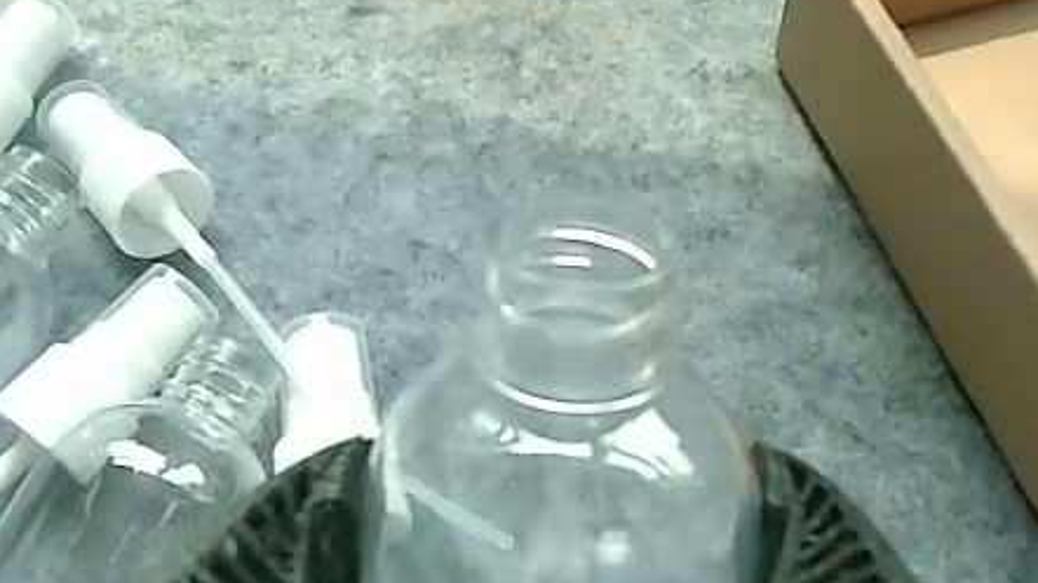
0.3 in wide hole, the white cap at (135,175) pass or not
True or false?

false

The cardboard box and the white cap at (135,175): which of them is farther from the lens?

The farther one is the cardboard box.

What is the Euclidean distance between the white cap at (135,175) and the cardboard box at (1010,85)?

8 in

